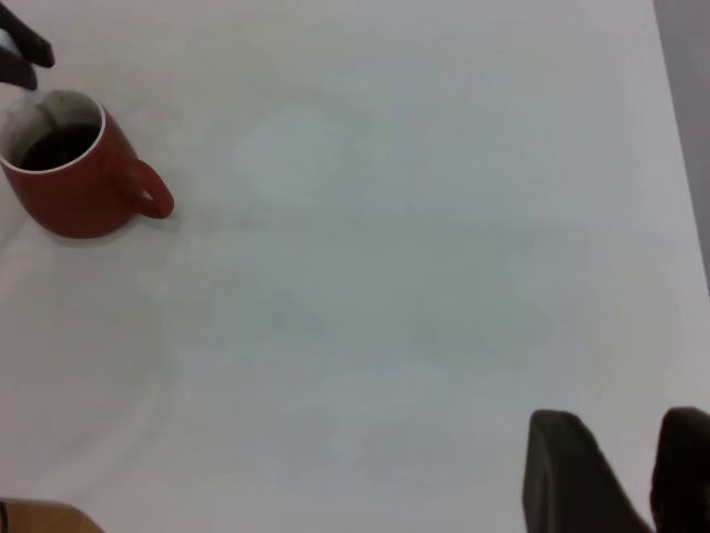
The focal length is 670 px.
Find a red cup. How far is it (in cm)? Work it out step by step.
Location: (82, 199)
Edges: (27, 211), (123, 134)
Apparent size = sqrt((123 - 27)^2 + (211 - 134)^2) = 123 px
Real size: about 9.8 cm
Depth = focal length * real size / apparent size = 670 * 9.8 / 123 = 53.4 cm
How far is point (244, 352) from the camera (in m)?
0.51
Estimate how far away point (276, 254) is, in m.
0.55
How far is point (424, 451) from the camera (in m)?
0.47
